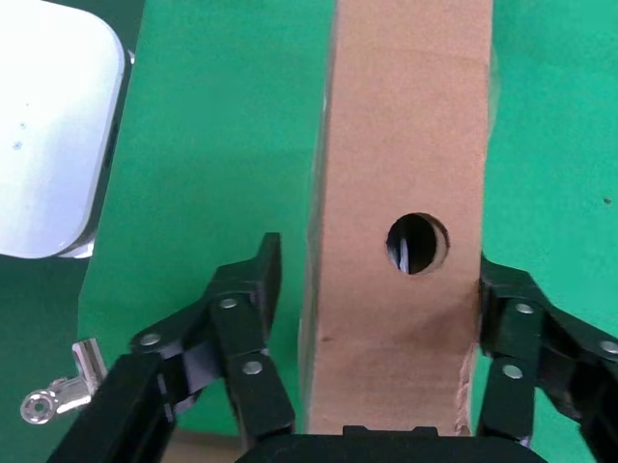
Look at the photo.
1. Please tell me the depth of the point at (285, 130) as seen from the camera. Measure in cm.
39cm.
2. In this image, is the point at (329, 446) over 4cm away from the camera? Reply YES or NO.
YES.
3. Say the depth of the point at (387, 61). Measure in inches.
5in.
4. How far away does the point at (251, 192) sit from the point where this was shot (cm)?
39cm.
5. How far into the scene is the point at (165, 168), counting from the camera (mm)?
391mm.
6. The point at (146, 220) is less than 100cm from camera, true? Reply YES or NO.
YES.
